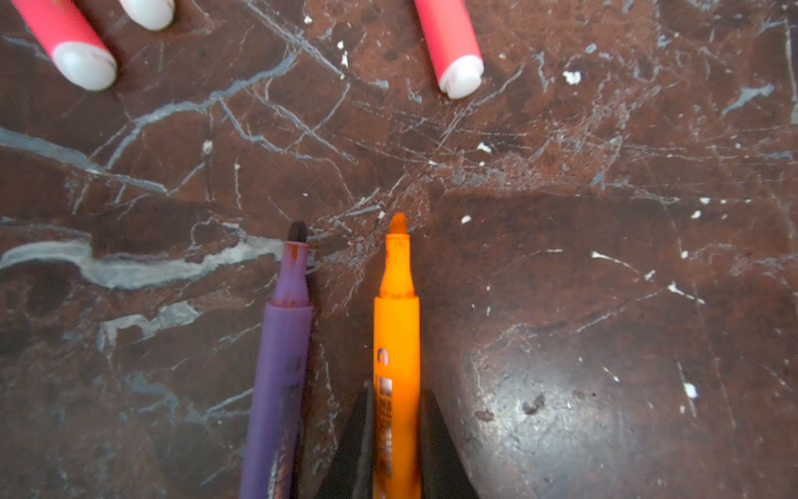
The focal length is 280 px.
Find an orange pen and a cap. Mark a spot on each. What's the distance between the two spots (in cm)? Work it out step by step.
Orange pen: at (397, 345), depth ~ 8.3 cm
Cap: at (461, 78), depth ~ 9.5 cm
Offset in the image plane ~ 8.3 cm
Depth offset = 9.5 - 8.3 = 1.2 cm
Straight-line distance = sqrt(offset in the image plane**2 + depth offset**2) = sqrt(8.3**2 + 1.2**2) = 8.4 cm
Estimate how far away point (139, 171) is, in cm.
10.3
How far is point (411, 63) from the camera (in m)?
0.105
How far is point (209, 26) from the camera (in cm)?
10.5
